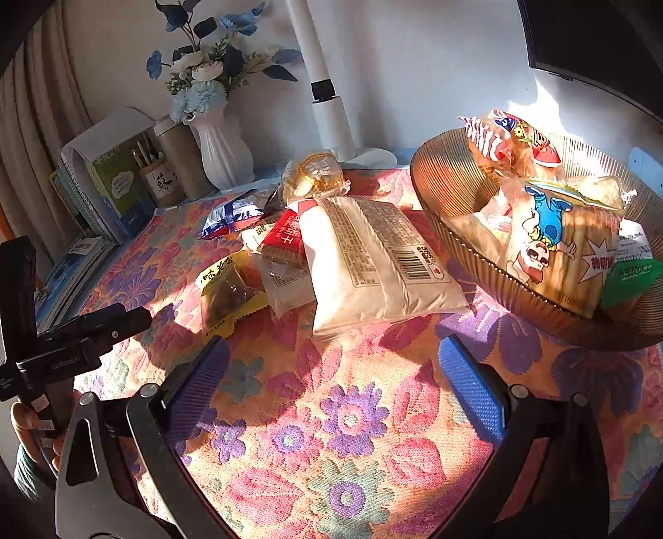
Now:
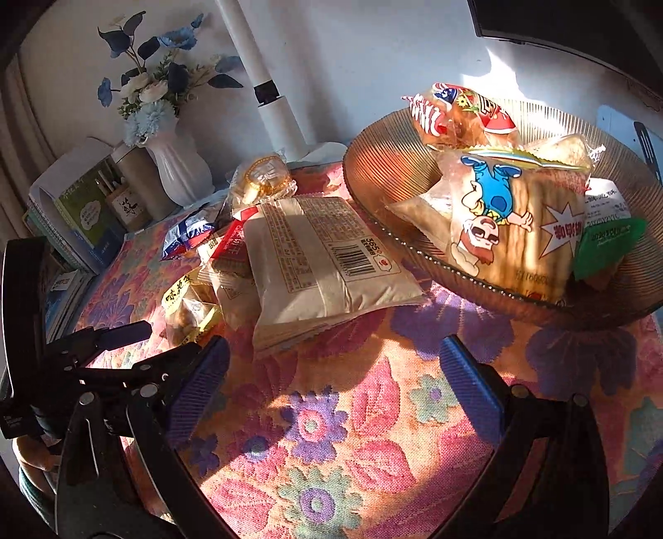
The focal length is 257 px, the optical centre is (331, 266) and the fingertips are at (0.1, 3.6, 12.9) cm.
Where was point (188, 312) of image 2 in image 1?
[228, 294]
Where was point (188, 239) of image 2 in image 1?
[233, 221]
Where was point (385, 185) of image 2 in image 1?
[438, 198]
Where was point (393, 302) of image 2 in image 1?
[442, 309]
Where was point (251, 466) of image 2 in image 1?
[281, 456]
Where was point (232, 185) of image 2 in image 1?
[284, 175]
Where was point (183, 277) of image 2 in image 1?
[225, 259]
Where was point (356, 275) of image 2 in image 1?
[414, 279]
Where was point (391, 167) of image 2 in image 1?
[444, 182]
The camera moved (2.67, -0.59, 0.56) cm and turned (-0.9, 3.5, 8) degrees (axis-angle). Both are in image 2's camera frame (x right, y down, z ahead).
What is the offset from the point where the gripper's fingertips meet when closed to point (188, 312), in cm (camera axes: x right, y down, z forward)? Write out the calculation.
In image 1: (228, 294)
Lens distortion: too large to triangulate
Depth: about 18.6 cm
Right of the camera: about -11.9 cm
Down from the camera: about 3.8 cm
From the fingertips = (right, down, depth) - fingertips = (-11.9, 3.8, 18.6) - (0.1, 3.6, 12.9) = (-12.0, 0.2, 5.7) cm
Between the fingers? no
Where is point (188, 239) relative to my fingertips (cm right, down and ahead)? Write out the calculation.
In image 1: (233, 221)
Lens distortion: too large to triangulate
Depth: about 23.3 cm
Right of the camera: about -14.7 cm
Down from the camera: about -2.8 cm
From the fingertips = (right, down, depth) - fingertips = (-14.7, -2.8, 23.3) - (0.1, 3.6, 12.9) = (-14.8, -6.4, 10.4) cm
Between the fingers? no
